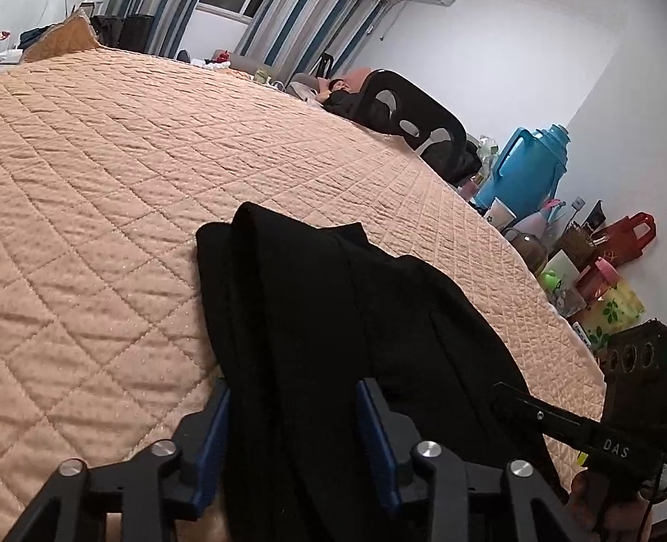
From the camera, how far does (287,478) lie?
0.302 feet

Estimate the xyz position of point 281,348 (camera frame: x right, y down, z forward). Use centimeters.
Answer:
(-1.9, 2.8, 11.6)

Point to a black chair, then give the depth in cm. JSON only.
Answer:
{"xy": [410, 112], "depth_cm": 79.3}

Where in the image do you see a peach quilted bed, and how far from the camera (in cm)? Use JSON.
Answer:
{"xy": [61, 202], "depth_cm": 12.9}

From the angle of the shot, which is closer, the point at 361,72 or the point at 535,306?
the point at 535,306

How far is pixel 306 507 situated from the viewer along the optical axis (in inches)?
3.42

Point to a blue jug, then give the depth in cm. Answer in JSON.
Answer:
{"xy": [526, 170], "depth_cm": 71.1}

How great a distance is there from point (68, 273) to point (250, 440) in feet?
0.35

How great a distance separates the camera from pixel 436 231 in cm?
42.0

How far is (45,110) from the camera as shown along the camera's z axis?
0.576 ft

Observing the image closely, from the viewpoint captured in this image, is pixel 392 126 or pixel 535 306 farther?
pixel 392 126

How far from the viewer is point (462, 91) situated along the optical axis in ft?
8.11

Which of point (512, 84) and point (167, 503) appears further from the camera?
point (512, 84)

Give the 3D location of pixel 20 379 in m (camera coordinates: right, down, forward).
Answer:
(-0.107, 0.035, 0.068)

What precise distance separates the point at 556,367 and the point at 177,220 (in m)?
0.48

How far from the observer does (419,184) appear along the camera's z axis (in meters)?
0.59

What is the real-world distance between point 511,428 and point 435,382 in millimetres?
65

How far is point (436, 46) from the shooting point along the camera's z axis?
107.00 inches

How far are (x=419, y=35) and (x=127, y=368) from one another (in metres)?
4.08

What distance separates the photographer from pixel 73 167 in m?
0.15
